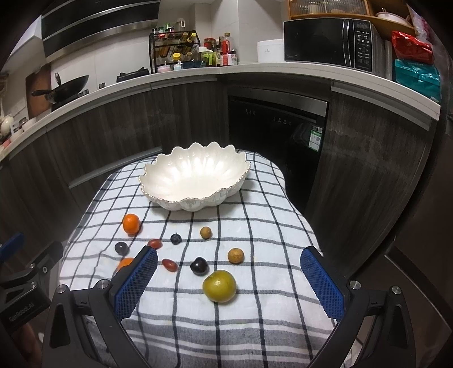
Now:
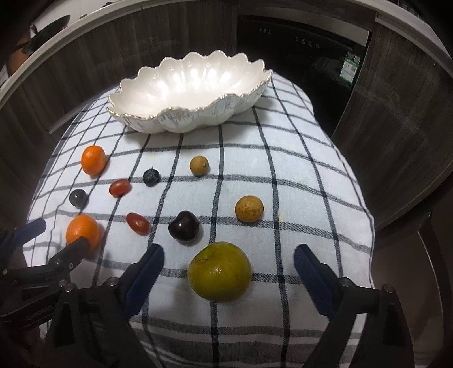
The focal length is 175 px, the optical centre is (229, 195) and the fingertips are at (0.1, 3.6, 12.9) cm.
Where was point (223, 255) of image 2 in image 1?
[221, 274]
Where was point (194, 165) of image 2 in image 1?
[203, 232]
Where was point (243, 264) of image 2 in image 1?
[231, 279]
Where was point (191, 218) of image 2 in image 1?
[203, 261]
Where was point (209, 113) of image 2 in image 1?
[211, 200]
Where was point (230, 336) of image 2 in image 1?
[227, 325]
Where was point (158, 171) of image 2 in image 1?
[180, 235]
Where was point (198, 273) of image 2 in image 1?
[208, 284]
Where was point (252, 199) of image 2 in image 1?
[237, 250]
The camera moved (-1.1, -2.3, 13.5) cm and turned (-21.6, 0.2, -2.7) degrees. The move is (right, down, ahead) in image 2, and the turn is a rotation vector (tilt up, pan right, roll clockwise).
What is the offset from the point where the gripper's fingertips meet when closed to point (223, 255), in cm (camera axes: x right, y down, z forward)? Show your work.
Match in image 1: (221, 274)
Lens distortion: too large to triangulate
Depth ≈ 11.5 cm
Right of the camera ≈ -0.4 cm
Down from the camera ≈ 4.1 cm
Offset = (right, down, depth) - fingertips = (-0.4, 4.1, 11.5) - (0.1, 3.6, 12.9) = (-0.5, 0.5, -1.4) cm
Is that point where the fingertips would close? yes
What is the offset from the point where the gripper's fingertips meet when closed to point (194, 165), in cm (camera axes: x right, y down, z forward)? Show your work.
Match in image 1: (203, 232)
Lens distortion: small
With the camera's turn undone = (203, 232) rotated by (21.6, -0.2, 2.7) degrees = (202, 164)
Parallax in x = 202 - 194 = 8 px, too small to triangulate
Depth ≈ 19.2 cm
Right of the camera = (x - centre x) * depth / focal length = (194 - 229) * 19.2 / 175 = -3.8 cm
Down from the camera = (y - centre y) * depth / focal length = (165 - 195) * 19.2 / 175 = -3.3 cm
Offset = (right, down, depth) - fingertips = (-3.8, -3.3, 19.2) - (0.1, 3.6, 12.9) = (-3.9, -6.9, 6.3) cm
Is that point where the fingertips would close? no
